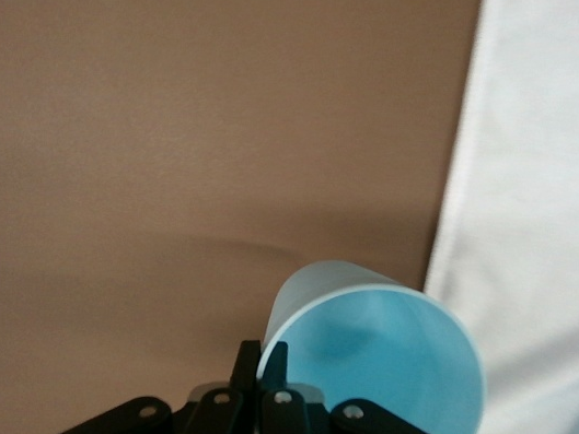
Quick one: depth of point (x=240, y=261)? Measure in centimeters.
Answer:
25.0 cm, roughly.
Depth estimate for point (x=348, y=81), please. Measure in centimeters.
Answer:
Somewhere near 24.4 cm.
Is distance camera to point (x=478, y=295) smaller than 14 cm?
Answer:
No
Could you estimate how far point (x=320, y=326) is from the camera? Measure in centimeters.
Answer:
21.6 cm or so.
Measure point (x=320, y=326) to point (x=348, y=81), straight line. Measure in centimeters.
Answer:
Just about 13.8 cm.
How far is point (x=240, y=261) away from point (x=478, y=295)? Measure in centimeters.
Answer:
Around 14.5 cm.
